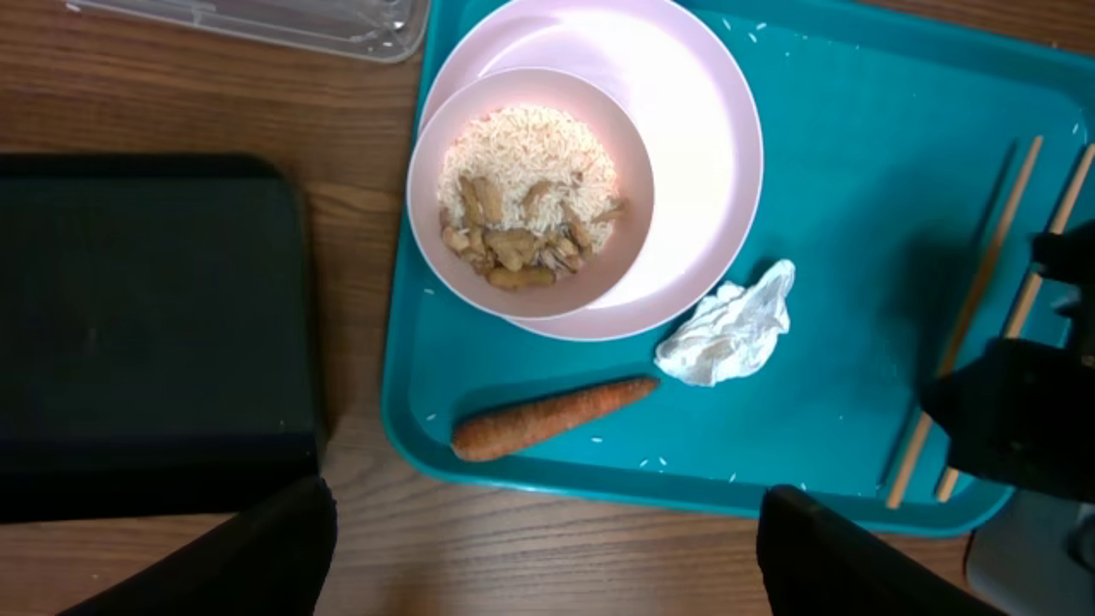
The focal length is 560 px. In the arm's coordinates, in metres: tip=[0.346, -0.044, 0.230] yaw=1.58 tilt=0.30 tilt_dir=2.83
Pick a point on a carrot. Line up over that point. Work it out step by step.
Carrot: pixel (491, 435)
Going straight down, the gripper lands at: (510, 311)
Gap right in the picture ≈ -0.011 m
Gap up in the picture ≈ -0.076 m
Picture right, in the arm's axes = (cos(yaw), sin(yaw)) = (cos(1.58), sin(1.58)) = (-0.009, 1.000)
Picture up, in the arm's axes = (-sin(yaw), cos(yaw)) = (-1.000, -0.009)
Move = gap right · picture right + gap up · picture up = -0.011 · (-0.009, 1.000) + (-0.076) · (-1.000, -0.009) = (0.076, -0.010) m
Target = tip + move = (0.346, -0.044) + (0.076, -0.010) = (0.422, -0.054) m
Length of the move = √(0.076² + (-0.010)²) = 0.077 m
Lined up already (within 0.02 m)? 0.077 ≥ 0.02, so no
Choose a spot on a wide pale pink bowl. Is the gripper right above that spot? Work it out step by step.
Wide pale pink bowl: pixel (519, 86)
Going straight down, the gripper lands at: (510, 311)
Gap right in the picture ≈ 0.005 m
Gap up in the picture ≈ 0.111 m
Picture right, in the arm's axes = (cos(yaw), sin(yaw)) = (cos(1.58), sin(1.58)) = (-0.009, 1.000)
Picture up, in the arm's axes = (-sin(yaw), cos(yaw)) = (-1.000, -0.009)
Move = gap right · picture right + gap up · picture up = 0.005 · (-0.009, 1.000) + 0.111 · (-1.000, -0.009) = (-0.111, 0.004) m
Target = tip + move = (0.346, -0.044) + (-0.111, 0.004) = (0.235, -0.040) m
Length of the move = √((-0.111)² + 0.004²) = 0.111 m
Lined up (within 0.02 m)? 0.111 ≥ 0.02, so no
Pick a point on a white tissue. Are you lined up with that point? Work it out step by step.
White tissue: pixel (721, 348)
Going straight down, the gripper lands at: (510, 311)
Gap right in the picture ≈ 0.121 m
Gap up in the picture ≈ -0.026 m
Picture right, in the arm's axes = (cos(yaw), sin(yaw)) = (cos(1.58), sin(1.58)) = (-0.009, 1.000)
Picture up, in the arm's axes = (-sin(yaw), cos(yaw)) = (-1.000, -0.009)
Move = gap right · picture right + gap up · picture up = 0.121 · (-0.009, 1.000) + (-0.026) · (-1.000, -0.009) = (0.025, 0.121) m
Target = tip + move = (0.346, -0.044) + (0.025, 0.121) = (0.371, 0.077) m
Length of the move = √(0.025² + 0.121²) = 0.124 m
Lined up (within 0.02 m)? 0.124 ≥ 0.02, so no
